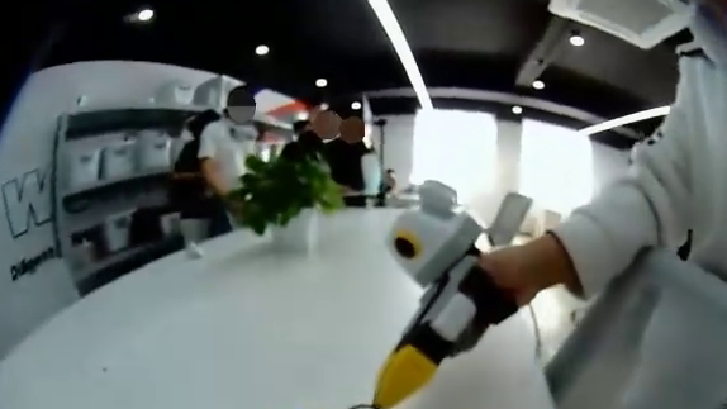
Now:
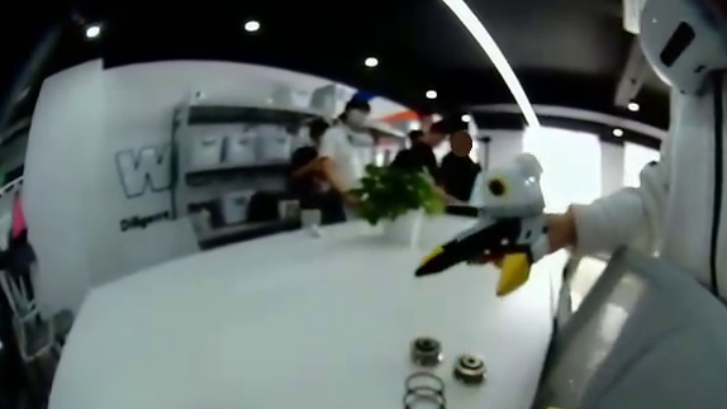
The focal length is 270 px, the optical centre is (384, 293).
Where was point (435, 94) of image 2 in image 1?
[325, 82]
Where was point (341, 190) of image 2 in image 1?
[223, 194]
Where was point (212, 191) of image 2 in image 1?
[93, 216]
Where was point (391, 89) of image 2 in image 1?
[280, 80]
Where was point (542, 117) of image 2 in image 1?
[438, 99]
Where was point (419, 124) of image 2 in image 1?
[307, 114]
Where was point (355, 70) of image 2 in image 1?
[246, 62]
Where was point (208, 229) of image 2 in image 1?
[91, 263]
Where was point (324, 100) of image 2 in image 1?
[208, 94]
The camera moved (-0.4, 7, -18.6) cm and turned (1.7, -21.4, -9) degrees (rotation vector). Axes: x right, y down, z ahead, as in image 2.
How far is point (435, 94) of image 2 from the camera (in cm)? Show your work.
In image 1: (325, 82)
Lens distortion: too large to triangulate
Depth: about 362.3 cm
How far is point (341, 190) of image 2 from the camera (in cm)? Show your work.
In image 1: (223, 194)
Lens distortion: too large to triangulate
Depth: about 164.9 cm
